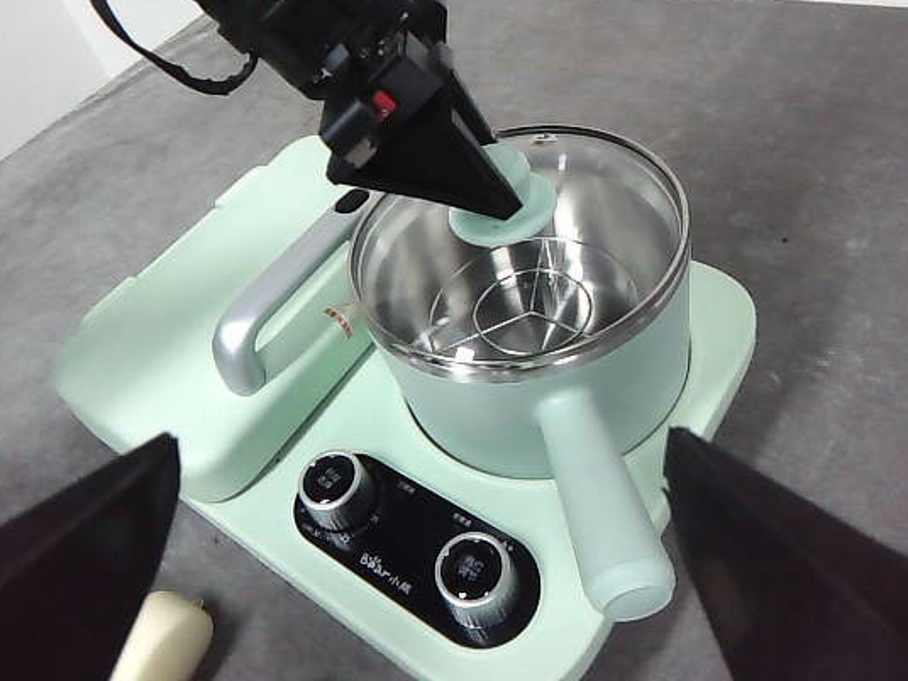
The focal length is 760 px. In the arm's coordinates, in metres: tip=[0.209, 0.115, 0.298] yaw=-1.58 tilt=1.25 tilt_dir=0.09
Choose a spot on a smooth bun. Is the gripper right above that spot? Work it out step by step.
Smooth bun: at (168, 639)
Going straight down, the gripper lands: below the image
Gap right in the image ≈ -0.200 m
Gap up in the image ≈ 0.098 m
Image right, in the arm's axes = (cos(yaw), sin(yaw)) = (cos(-1.58), sin(-1.58)) = (-0.009, -1.000)
Image up, in the arm's axes = (-sin(yaw), cos(yaw)) = (1.000, -0.009)
Move = gap right × image right + gap up × image up = -0.200 × (-0.009, -1.000) + 0.098 × (1.000, -0.009) = (0.100, 0.199) m
New position = tip + move = (0.209, 0.115) + (0.100, 0.199) = (0.309, 0.314) m
Distance to move = √(0.100² + 0.199²) = 0.223 m
Lined up (within 0.02 m)? 0.223 ≥ 0.02, so no
